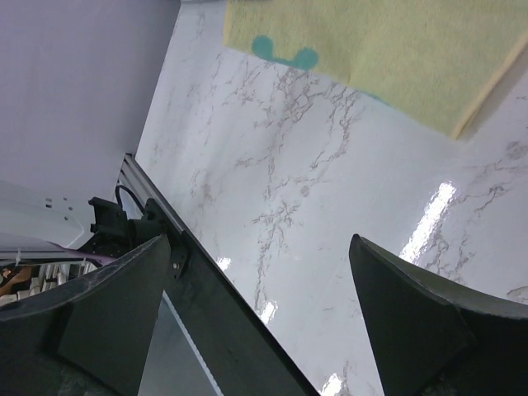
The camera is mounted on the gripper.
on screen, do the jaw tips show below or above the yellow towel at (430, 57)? below
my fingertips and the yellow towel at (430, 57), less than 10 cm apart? nope
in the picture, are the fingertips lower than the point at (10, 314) nope
